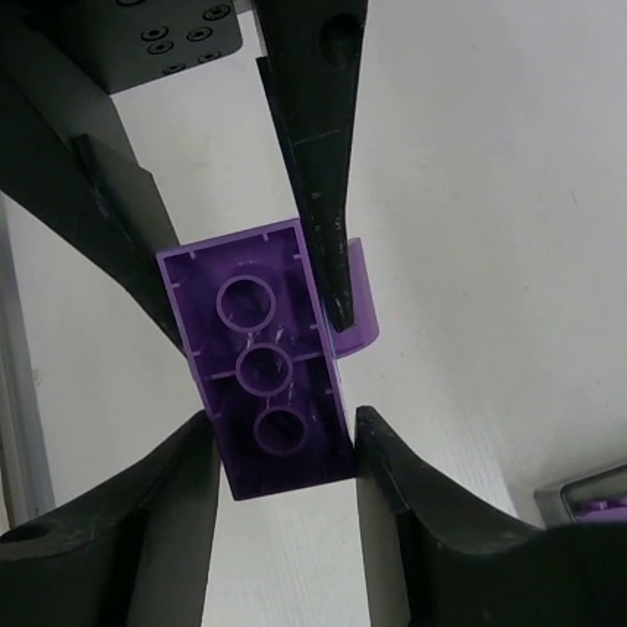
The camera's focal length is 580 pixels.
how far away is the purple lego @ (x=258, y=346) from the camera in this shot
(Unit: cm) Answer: 13.4cm
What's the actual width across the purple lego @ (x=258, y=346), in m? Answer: 0.033m
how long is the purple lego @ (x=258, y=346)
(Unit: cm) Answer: 6.4cm
